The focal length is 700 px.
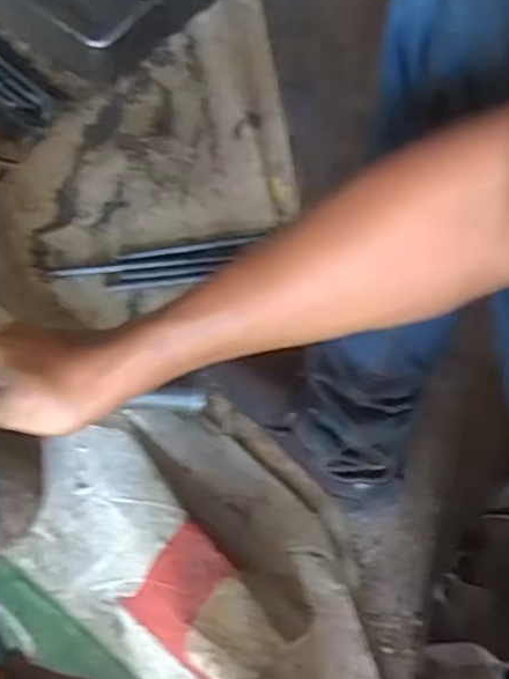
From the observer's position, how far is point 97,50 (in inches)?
36.86

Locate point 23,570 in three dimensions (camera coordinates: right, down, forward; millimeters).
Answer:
(-227, 227, 671)

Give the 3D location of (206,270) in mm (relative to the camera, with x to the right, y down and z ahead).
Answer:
(-57, -82, 828)

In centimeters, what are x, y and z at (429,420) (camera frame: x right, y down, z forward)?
(18.5, 8.6, 75.2)

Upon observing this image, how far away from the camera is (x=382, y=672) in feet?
2.114

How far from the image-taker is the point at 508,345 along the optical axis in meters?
0.425

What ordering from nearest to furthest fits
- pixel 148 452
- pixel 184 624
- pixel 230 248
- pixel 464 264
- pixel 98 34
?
pixel 464 264
pixel 184 624
pixel 148 452
pixel 230 248
pixel 98 34

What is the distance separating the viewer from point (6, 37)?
100.8cm

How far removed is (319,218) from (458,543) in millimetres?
437

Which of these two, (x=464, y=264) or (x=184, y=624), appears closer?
(x=464, y=264)

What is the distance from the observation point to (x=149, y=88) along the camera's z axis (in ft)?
3.153

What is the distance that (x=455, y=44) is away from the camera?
394 mm

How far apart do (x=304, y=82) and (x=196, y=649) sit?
0.756m

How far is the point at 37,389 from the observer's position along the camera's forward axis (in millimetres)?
401

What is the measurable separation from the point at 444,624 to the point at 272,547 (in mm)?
170

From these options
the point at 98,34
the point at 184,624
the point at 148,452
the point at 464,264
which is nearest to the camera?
the point at 464,264

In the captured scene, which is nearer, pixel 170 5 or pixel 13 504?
pixel 13 504

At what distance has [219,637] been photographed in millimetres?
595

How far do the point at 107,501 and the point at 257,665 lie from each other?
214 millimetres

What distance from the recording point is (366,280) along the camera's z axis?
355 mm

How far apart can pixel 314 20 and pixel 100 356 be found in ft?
2.943

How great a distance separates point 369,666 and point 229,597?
0.153 meters
